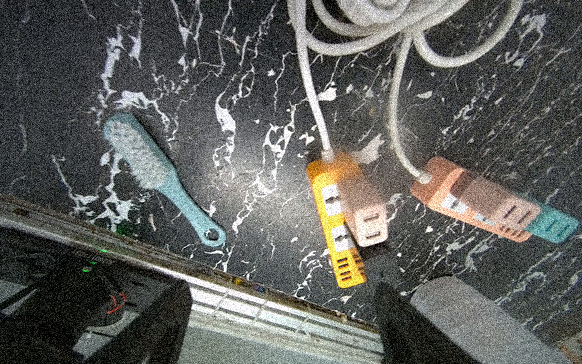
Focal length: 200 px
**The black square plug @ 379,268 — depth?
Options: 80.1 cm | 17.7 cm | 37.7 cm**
17.7 cm

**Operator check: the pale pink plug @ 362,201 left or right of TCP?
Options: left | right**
right

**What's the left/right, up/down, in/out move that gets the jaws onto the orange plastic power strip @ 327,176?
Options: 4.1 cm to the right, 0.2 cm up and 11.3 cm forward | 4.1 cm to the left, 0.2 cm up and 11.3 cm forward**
4.1 cm to the right, 0.2 cm up and 11.3 cm forward

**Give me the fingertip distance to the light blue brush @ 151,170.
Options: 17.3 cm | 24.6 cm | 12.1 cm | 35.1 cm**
17.3 cm

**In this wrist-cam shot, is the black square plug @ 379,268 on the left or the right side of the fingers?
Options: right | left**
right

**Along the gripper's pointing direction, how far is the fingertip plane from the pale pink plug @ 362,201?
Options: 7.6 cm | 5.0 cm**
7.6 cm

